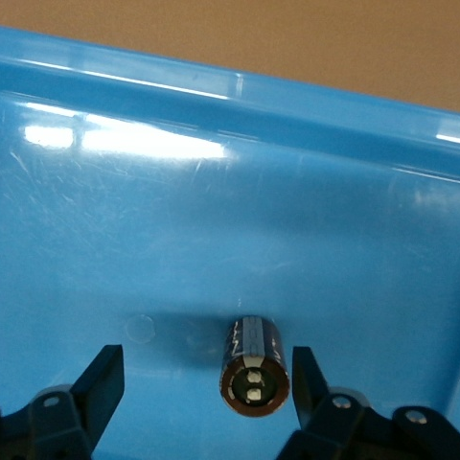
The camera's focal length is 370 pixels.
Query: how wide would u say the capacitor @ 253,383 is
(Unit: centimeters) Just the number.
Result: 2.5
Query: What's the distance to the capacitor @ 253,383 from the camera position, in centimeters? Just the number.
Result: 14.8
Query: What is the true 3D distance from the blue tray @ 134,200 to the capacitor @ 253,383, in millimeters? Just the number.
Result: 104
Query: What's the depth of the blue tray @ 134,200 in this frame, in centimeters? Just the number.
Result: 18.7
